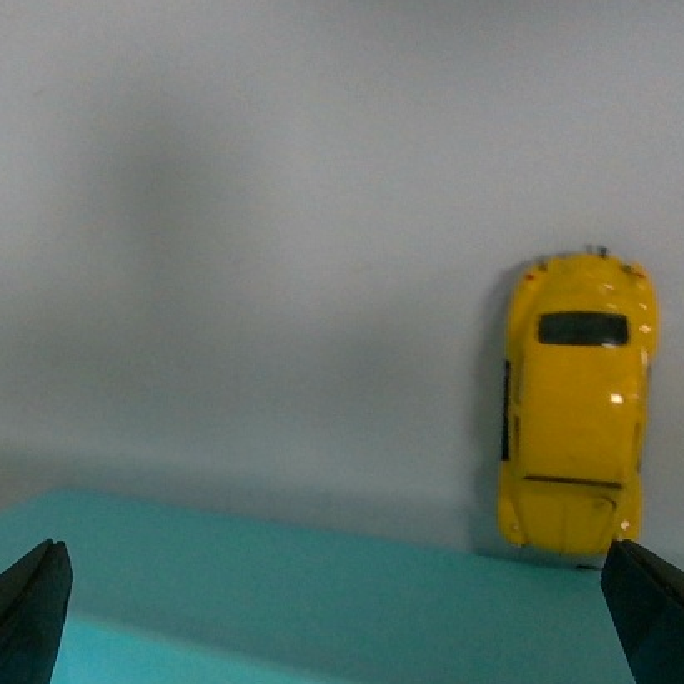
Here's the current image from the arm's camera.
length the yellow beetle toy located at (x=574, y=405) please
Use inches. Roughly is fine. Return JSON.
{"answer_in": 4}
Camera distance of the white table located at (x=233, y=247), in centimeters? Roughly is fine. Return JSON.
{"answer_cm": 27}
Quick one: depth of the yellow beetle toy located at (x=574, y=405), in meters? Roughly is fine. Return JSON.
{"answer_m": 0.20}
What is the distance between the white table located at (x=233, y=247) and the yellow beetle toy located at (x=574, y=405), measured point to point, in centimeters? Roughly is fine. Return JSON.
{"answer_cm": 14}
